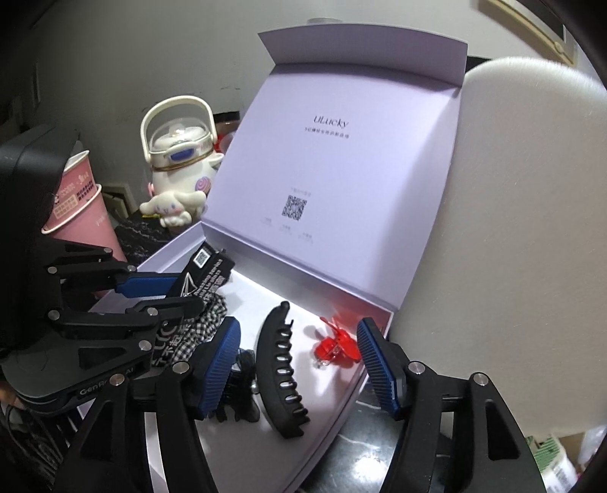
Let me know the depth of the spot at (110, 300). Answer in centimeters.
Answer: 17.2 centimeters
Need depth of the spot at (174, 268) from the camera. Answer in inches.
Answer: 9.3 inches
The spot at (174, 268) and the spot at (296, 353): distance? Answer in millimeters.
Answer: 160 millimeters
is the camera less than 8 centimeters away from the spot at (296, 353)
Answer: no
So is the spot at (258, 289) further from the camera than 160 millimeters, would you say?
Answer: yes
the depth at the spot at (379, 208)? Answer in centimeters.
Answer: 17.0 centimeters
